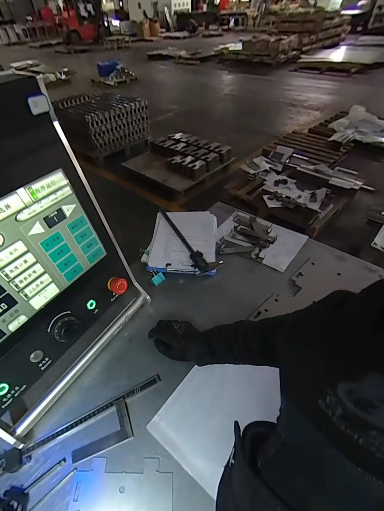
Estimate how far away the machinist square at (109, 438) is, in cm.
50.0
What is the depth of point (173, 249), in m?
0.865
